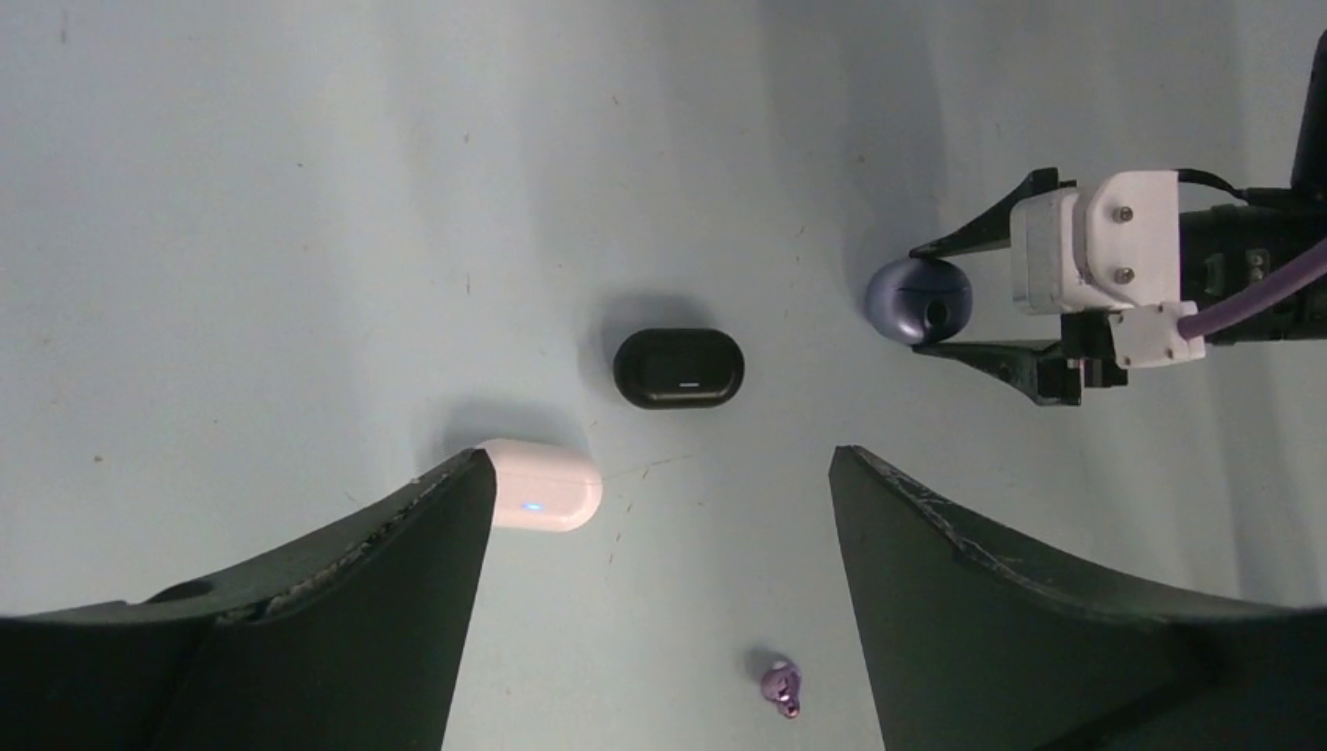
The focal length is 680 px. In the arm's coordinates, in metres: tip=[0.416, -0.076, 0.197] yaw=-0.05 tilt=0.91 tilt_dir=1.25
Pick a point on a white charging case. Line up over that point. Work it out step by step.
White charging case: at (550, 481)
Where the gripper would land: (538, 414)
Gap right in the image ~ 0.002 m
Gap up in the image ~ -0.029 m
Image right, in the arm's axes = (cos(yaw), sin(yaw)) = (cos(-0.05), sin(-0.05)) = (0.999, -0.050)
Image up, in the arm's axes = (-sin(yaw), cos(yaw)) = (0.050, 0.999)
Move = gap right * image right + gap up * image up = 0.002 * (0.999, -0.050) + (-0.029) * (0.050, 0.999) = (0.001, -0.029) m
Target = tip + move = (0.416, -0.076) + (0.001, -0.029) = (0.417, -0.105) m
Length of the move = sqrt(0.001**2 + (-0.029)**2) = 0.029 m
Lined up before moving (within 0.02 m)? 0.029 >= 0.02, so no
